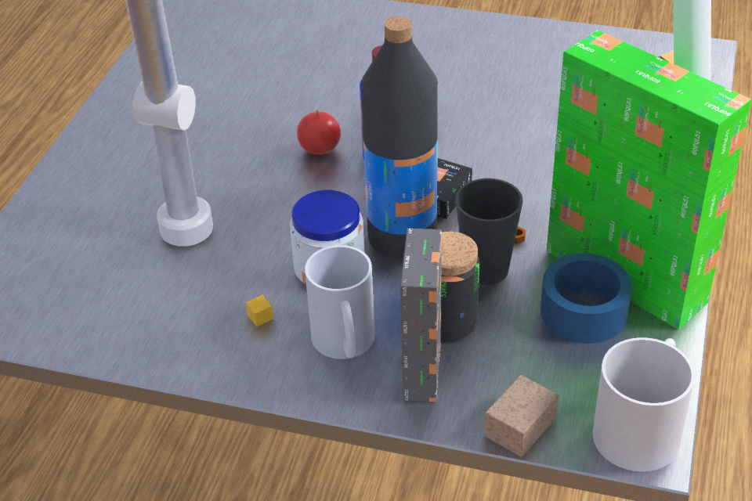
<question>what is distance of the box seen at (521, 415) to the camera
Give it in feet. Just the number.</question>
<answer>4</answer>
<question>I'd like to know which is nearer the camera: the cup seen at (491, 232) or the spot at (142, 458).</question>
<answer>cup seen at (491, 232)</answer>
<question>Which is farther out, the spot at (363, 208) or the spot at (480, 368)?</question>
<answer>spot at (363, 208)</answer>
